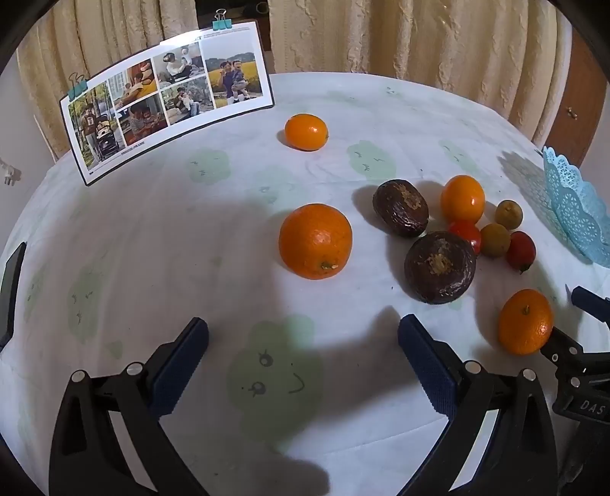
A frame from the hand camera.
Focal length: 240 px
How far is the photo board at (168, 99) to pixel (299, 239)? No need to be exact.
273 mm
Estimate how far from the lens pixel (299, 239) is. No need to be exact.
107 mm
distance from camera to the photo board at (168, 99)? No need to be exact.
214 mm
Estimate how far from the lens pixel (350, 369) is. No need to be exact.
100 mm
